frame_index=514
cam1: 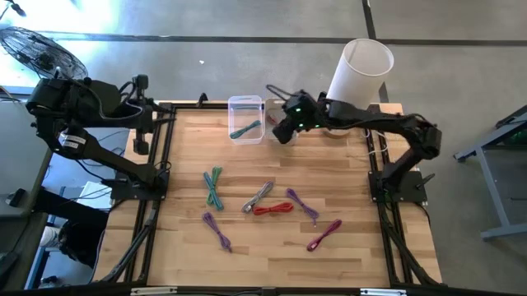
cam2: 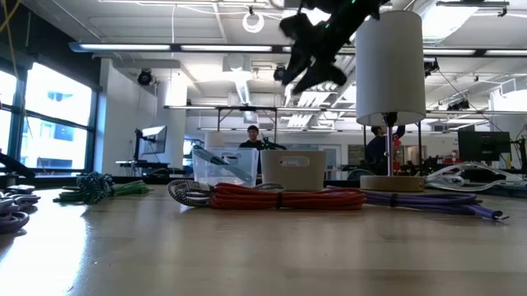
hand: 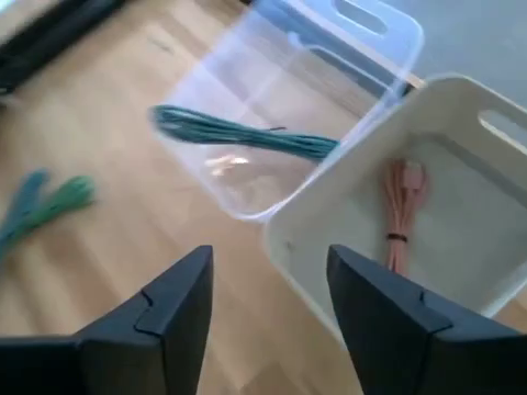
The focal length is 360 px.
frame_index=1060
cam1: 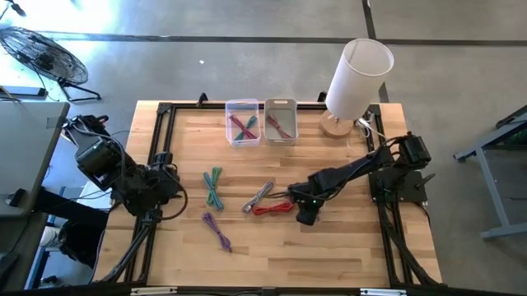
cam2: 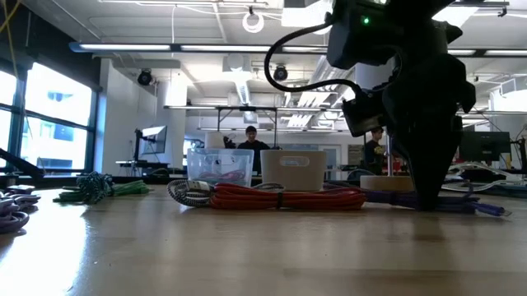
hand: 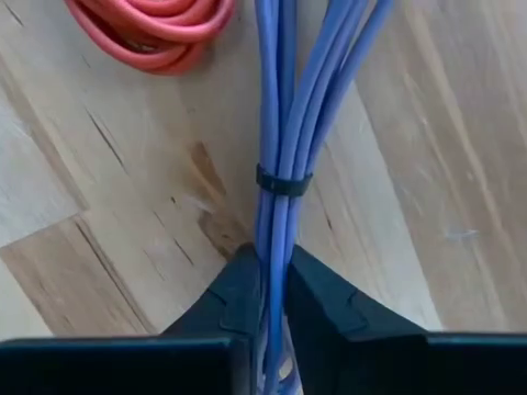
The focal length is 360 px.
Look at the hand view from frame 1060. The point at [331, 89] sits 7.7 centimeters from the camera.
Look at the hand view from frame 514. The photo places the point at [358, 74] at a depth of 35.3 centimeters.
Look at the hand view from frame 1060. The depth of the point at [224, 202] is 8.6 centimeters.
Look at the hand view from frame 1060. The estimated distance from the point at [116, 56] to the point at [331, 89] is 4.6 centimeters.
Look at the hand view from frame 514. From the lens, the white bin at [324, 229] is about 31.7 centimeters away.
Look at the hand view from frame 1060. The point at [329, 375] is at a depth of 6.5 centimeters.
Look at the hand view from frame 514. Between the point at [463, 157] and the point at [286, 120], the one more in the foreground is the point at [463, 157].
